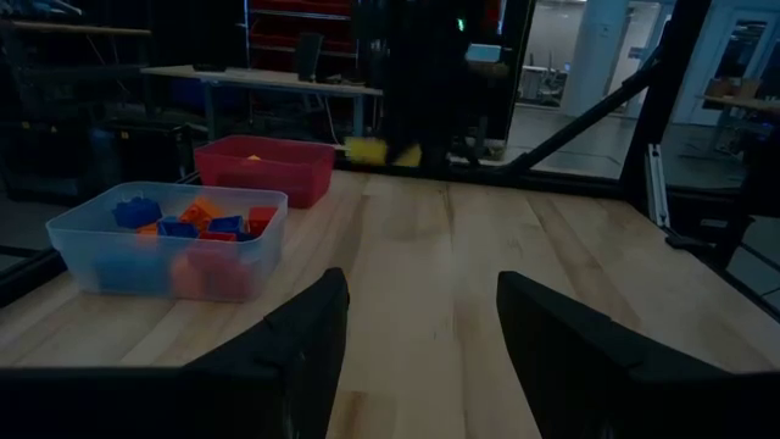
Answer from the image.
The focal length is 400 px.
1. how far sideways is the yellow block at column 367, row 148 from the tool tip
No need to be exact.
Estimate: 0.03 m to the left.
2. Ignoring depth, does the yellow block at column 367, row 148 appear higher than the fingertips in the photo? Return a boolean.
True.
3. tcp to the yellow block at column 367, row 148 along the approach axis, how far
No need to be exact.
0.27 m more.
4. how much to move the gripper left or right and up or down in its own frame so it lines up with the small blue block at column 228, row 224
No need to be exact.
Move the gripper 0.18 m to the left and 0.08 m down.
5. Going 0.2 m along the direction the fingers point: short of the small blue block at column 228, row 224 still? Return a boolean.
True
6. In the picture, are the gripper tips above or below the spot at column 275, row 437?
The gripper tips appear above the spot at column 275, row 437 in the picture.
